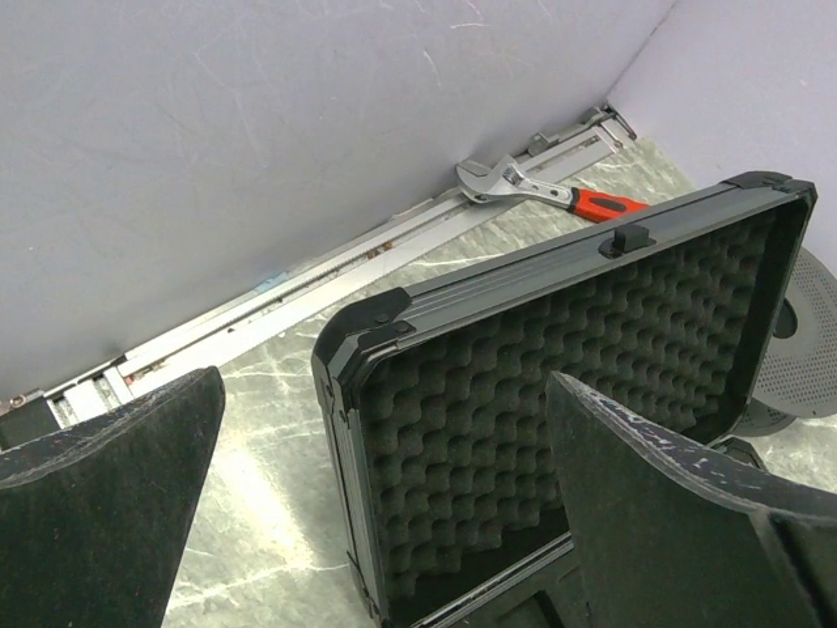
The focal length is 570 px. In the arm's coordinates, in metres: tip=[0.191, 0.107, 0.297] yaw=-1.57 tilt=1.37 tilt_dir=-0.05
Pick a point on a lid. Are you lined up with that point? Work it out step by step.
Lid: pixel (585, 353)
Where the gripper would land if it went straight down: (287, 523)
Error right in the image: about 0.158 m
Error up in the image: about 0.087 m
Image right, in the arm's axes = (cos(yaw), sin(yaw)) = (cos(-1.57), sin(-1.57)) = (0.001, -1.000)
Image up, in the arm's axes = (-sin(yaw), cos(yaw)) = (1.000, 0.001)
Move = error right * image right + error up * image up = 0.158 * (0.001, -1.000) + 0.087 * (1.000, 0.001) = (0.087, -0.158) m
Target = tip + move = (0.191, 0.107) + (0.087, -0.158) = (0.278, -0.051) m
Length of the move = sqrt(0.087^2 + (-0.158)^2) = 0.180 m
Lined up (within 0.02 m)? 0.180 >= 0.02, so no
